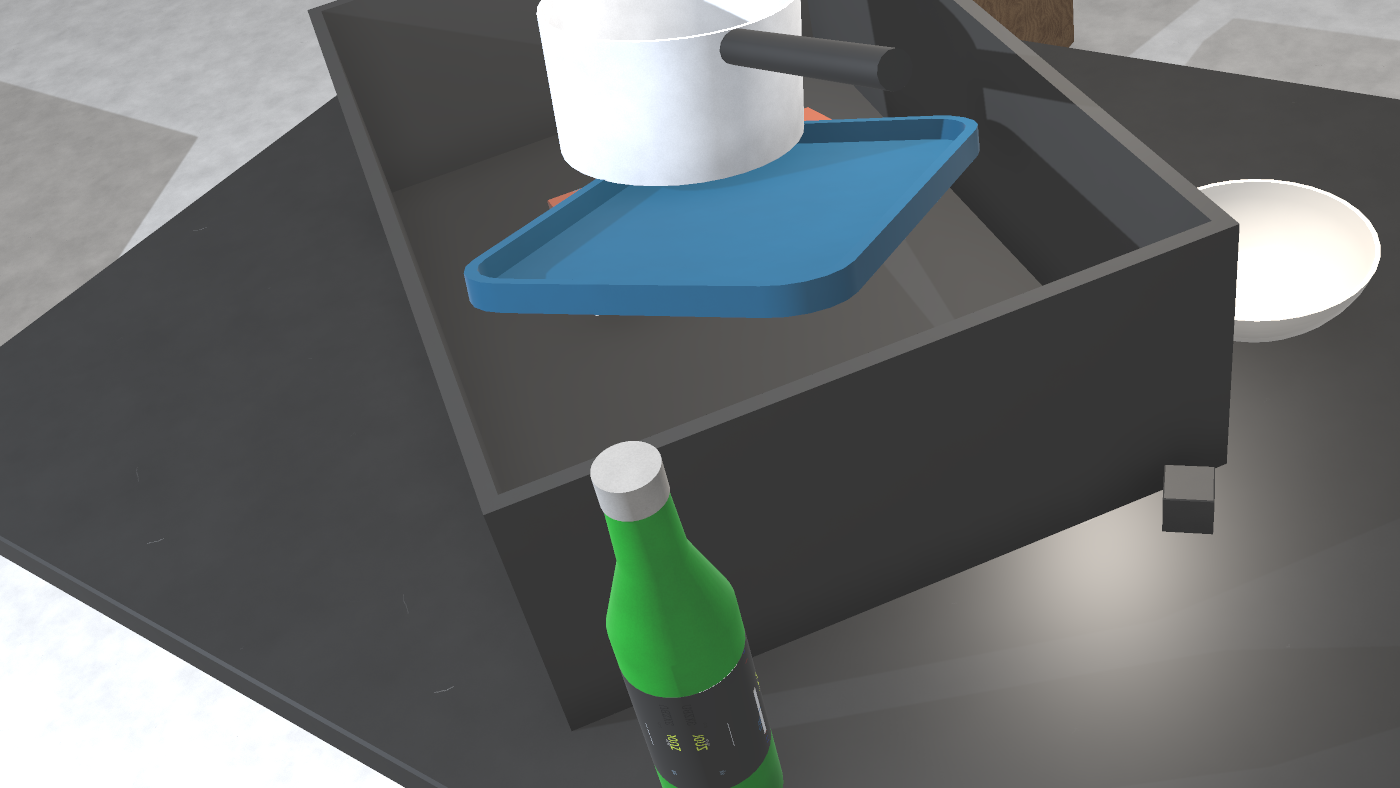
Question: What's the camera depth reading for the tray at (734,230)? Roughly is fine.
Answer: 88 centimetres

Question: how far away is the bottle at (679,636) from the cube at (1188,499)
Roughly is fine.
Answer: 32 centimetres

Question: Is the pot at (690,84) in excess of 40 centimetres from the lens?
Answer: yes

Question: How far apart are the pot at (690,84) and the tray at (734,230) in real space, point to point? Roughly is fine.
Answer: 10 centimetres

Question: Is the bottle at (679,636) farther from the camera than the spot at pixel (966,265), or is it the other way around?
Answer: the spot at pixel (966,265)

Question: how much behind the cube at (1188,499) is the spot at pixel (382,412)
Roughly is fine.
Answer: 23 centimetres

Question: Along the viewing direction, how far away is the spot at pixel (939,435)? Roughly is fine.
Answer: 78 centimetres

Question: Which of the spot at pixel (1387,210) and the spot at pixel (1230,350) is the camera farther from?
Answer: the spot at pixel (1387,210)

